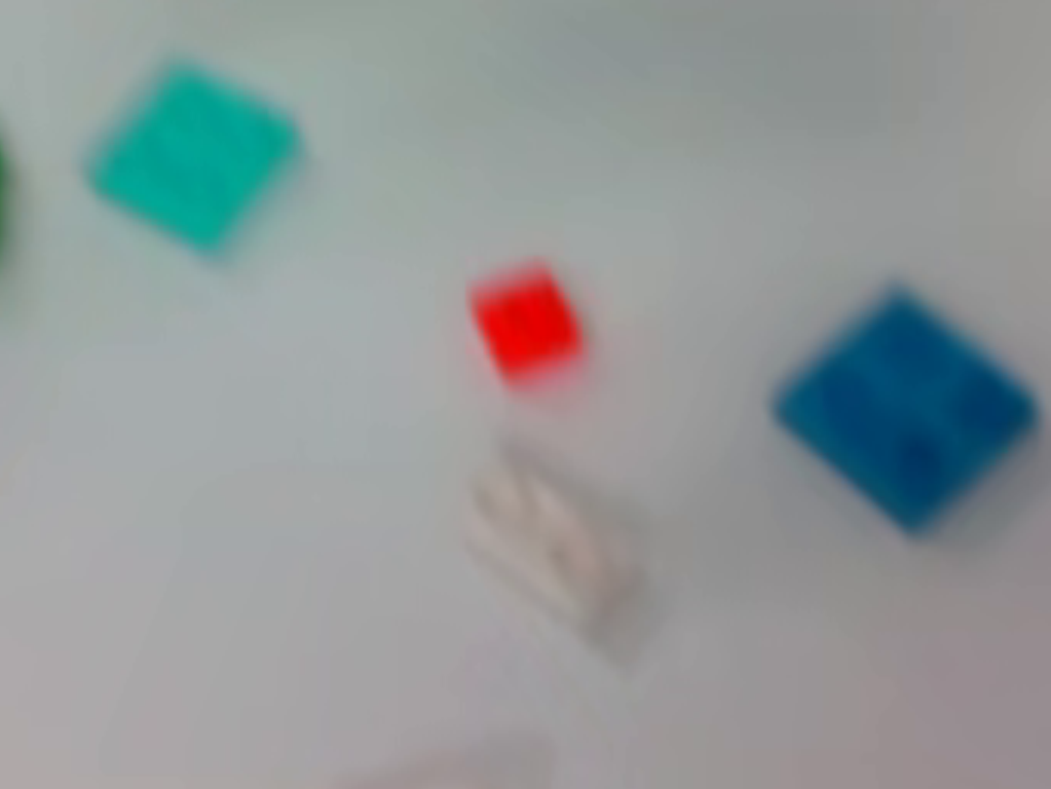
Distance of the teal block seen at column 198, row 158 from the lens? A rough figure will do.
Roughly 14 inches
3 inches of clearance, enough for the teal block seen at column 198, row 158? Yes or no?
Yes
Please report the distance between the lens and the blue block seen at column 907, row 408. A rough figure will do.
Roughly 12 inches
